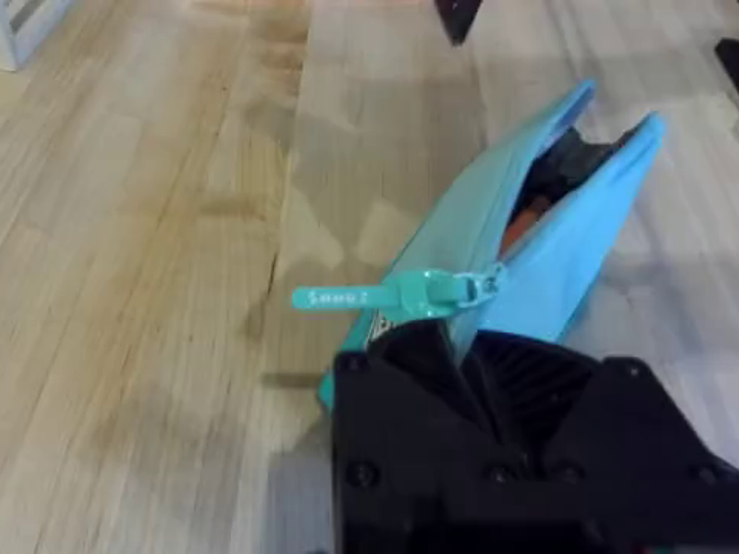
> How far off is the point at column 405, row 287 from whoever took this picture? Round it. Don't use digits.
twenty centimetres
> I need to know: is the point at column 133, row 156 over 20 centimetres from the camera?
yes
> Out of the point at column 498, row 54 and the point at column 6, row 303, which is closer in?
the point at column 6, row 303
